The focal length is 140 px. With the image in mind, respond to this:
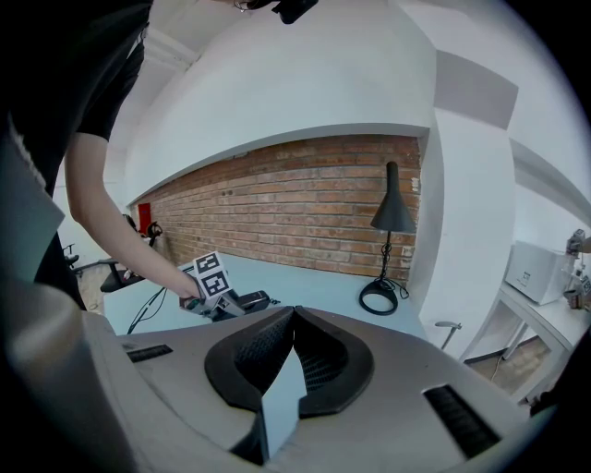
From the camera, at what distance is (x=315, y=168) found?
62.8 cm

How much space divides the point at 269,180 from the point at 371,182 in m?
0.518

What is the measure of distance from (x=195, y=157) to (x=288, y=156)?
657 mm

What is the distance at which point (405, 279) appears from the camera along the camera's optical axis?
57.1 centimetres

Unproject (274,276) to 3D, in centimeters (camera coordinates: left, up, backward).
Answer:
(10.0, -18.1, -66.9)

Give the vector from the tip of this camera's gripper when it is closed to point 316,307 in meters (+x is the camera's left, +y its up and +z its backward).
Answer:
(-0.079, -0.178, -0.343)

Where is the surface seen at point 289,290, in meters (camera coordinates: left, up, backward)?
(0.023, -0.208, -0.553)

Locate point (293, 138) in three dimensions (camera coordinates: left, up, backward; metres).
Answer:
(0.009, 0.466, -0.561)

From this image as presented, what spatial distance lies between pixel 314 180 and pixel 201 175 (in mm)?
903

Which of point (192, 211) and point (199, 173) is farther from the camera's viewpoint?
point (192, 211)

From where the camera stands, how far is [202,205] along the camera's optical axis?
3.235 ft

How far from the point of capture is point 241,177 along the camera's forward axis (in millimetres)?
794

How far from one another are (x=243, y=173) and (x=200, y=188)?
469 millimetres

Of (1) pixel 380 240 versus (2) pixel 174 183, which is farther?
(2) pixel 174 183

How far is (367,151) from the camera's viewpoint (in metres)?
0.524

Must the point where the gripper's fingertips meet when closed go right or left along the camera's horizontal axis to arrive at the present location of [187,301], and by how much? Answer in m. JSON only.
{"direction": "left", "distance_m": 0.254}

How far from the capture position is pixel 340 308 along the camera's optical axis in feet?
1.440

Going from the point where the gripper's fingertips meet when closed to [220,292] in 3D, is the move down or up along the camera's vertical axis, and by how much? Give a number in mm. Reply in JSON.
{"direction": "down", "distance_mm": 69}

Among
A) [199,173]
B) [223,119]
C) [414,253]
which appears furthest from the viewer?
[199,173]

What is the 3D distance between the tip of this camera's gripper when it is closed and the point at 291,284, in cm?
51.6

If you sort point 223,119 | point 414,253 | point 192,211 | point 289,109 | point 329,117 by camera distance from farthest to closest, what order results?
point 192,211 → point 223,119 → point 414,253 → point 289,109 → point 329,117

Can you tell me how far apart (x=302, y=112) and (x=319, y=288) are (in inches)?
29.24

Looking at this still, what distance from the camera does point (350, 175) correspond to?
578 mm

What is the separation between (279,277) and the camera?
658 millimetres

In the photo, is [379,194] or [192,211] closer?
[379,194]

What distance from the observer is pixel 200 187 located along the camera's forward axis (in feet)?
3.143

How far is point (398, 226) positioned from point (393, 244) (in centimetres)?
28.3
